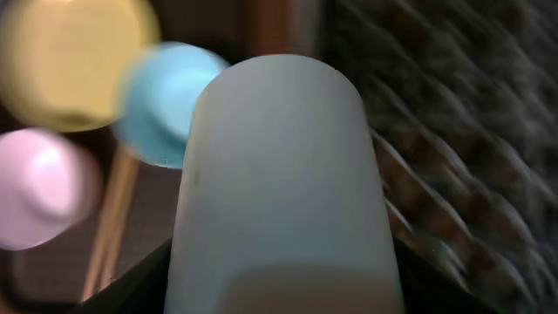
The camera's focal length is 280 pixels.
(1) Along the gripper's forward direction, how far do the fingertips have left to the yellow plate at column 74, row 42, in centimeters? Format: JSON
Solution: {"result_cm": 28.5}
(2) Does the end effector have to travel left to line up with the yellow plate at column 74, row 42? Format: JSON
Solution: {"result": true}
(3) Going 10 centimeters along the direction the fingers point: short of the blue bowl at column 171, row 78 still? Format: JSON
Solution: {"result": true}
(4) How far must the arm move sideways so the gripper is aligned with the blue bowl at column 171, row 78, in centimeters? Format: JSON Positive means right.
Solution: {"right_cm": -11.0}
